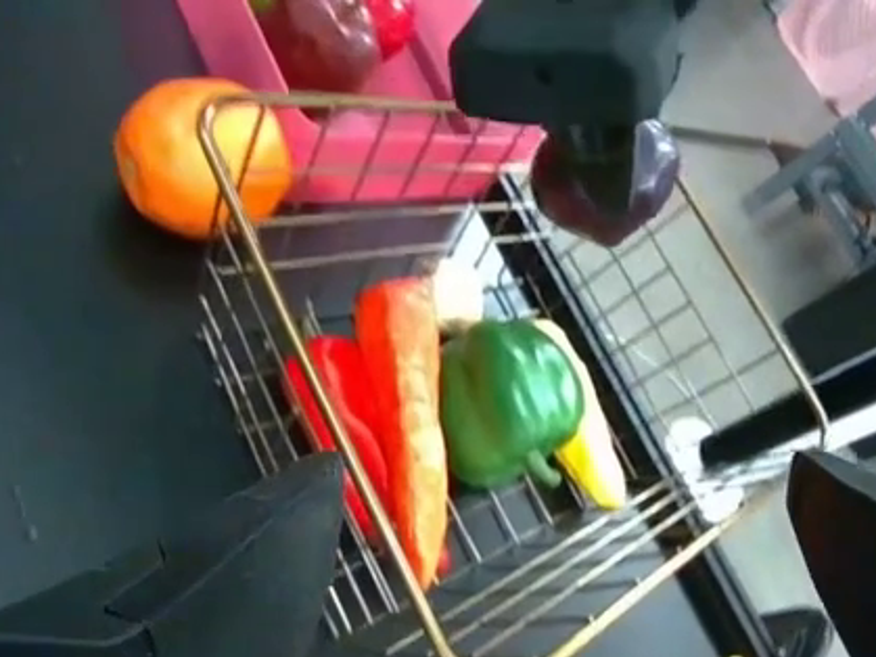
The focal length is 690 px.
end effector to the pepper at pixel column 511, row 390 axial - 20.6cm
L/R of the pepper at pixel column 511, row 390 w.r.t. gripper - left
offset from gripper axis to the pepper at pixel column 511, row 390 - left 1.5cm / down 6.7cm
